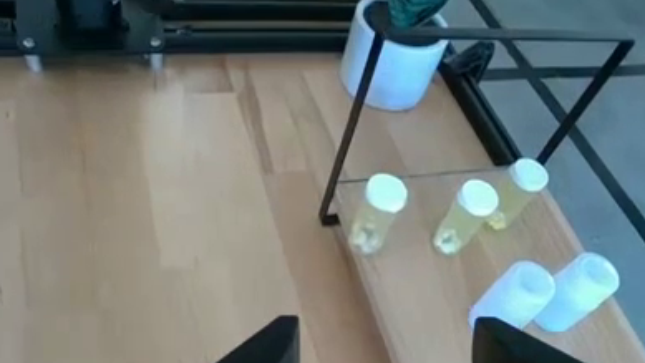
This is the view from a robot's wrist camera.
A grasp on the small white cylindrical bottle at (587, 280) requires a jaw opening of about 3 centimeters.
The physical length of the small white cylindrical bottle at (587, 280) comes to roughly 6 centimeters.
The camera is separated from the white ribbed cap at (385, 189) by 35 centimeters.
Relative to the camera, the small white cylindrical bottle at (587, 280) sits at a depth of 35 centimeters.
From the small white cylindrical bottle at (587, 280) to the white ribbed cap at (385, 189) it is 14 centimeters.
